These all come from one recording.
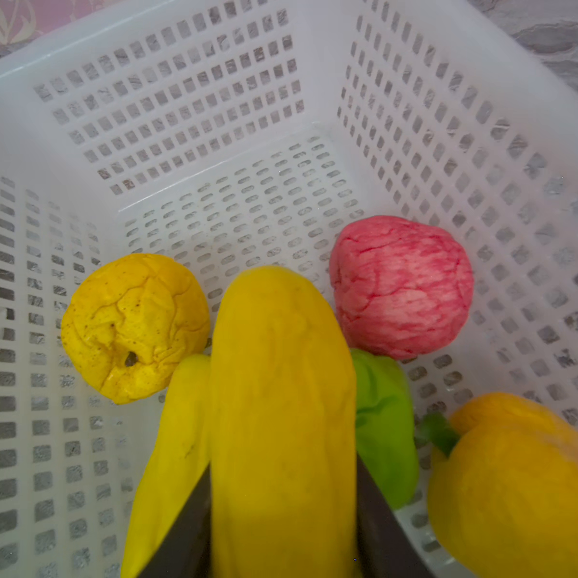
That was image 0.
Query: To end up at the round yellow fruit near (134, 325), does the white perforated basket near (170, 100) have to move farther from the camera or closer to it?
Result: Closer
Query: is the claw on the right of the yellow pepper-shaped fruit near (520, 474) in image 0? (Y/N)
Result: N
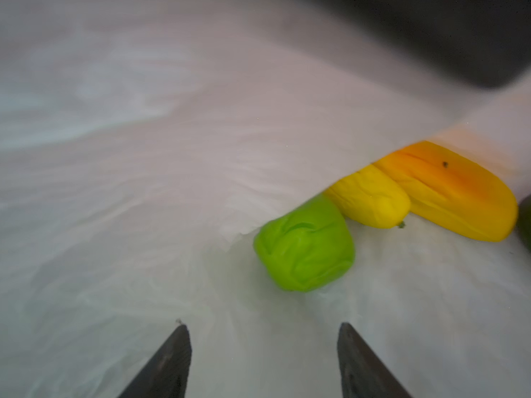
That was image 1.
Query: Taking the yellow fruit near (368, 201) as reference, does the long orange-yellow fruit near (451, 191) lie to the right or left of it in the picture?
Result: Right
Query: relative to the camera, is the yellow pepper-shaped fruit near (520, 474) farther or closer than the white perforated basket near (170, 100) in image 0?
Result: Closer
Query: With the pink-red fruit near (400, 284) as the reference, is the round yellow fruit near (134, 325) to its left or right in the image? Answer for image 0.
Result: Left
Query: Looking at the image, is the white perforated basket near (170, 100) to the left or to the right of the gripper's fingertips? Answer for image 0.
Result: Left
